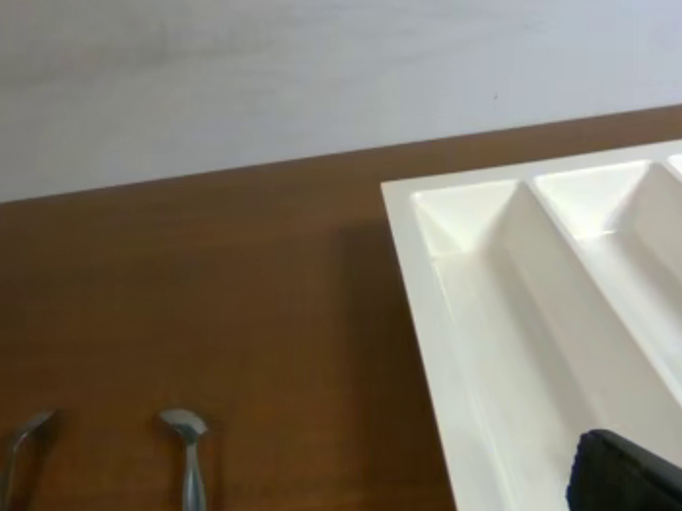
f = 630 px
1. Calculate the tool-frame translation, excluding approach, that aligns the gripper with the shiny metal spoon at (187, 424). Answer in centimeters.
Go 5 centimeters left and 16 centimeters down.
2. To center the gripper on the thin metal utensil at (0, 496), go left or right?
From what I can see, left.
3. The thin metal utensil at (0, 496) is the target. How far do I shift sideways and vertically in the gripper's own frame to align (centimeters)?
It's 14 centimeters left and 18 centimeters down.
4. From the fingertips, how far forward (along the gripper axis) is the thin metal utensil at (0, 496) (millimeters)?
Approximately 155 millimeters.
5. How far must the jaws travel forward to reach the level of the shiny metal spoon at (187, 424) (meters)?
About 0.19 meters, forward only.
